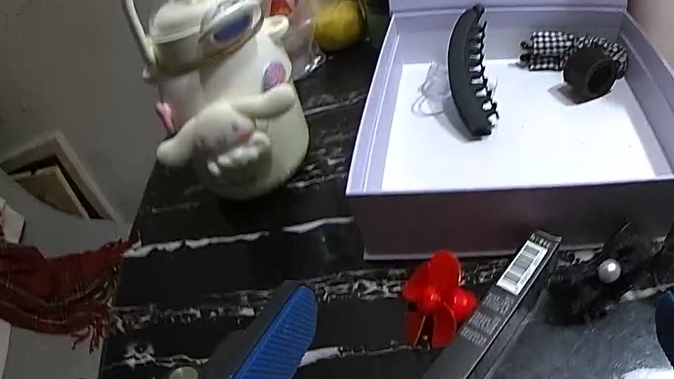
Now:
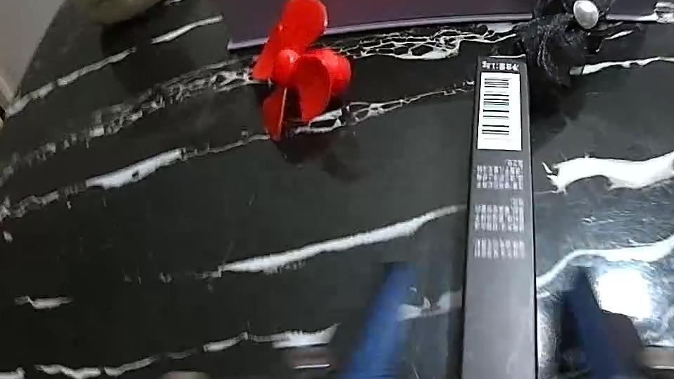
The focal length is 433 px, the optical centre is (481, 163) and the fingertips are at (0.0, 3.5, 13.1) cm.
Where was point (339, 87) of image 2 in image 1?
[465, 315]
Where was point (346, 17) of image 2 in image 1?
[466, 248]
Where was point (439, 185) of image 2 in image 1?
out of view
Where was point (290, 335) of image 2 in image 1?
out of view
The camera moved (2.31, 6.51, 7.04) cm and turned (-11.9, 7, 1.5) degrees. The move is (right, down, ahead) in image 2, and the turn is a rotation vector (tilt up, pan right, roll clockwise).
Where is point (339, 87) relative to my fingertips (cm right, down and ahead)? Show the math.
Same point in image 1: (465, 315)
Lens distortion: too large to triangulate
Depth ~ 15.9 cm
Right of the camera ~ -5.5 cm
Down from the camera ~ -2.9 cm
Offset = (right, down, depth) - fingertips = (-5.5, -2.9, 15.9) - (0.0, 3.5, 13.1) = (-5.5, -6.4, 2.8) cm
Would closing now pinch that exact spot? no
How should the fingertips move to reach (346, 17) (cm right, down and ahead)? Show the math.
Same point in image 1: (466, 248)
Lens distortion: too large to triangulate
Depth ~ 18.7 cm
Right of the camera ~ -6.3 cm
Down from the camera ~ -6.8 cm
Offset = (right, down, depth) - fingertips = (-6.3, -6.8, 18.7) - (0.0, 3.5, 13.1) = (-6.3, -10.3, 5.6) cm
Would closing now pinch that exact spot? no
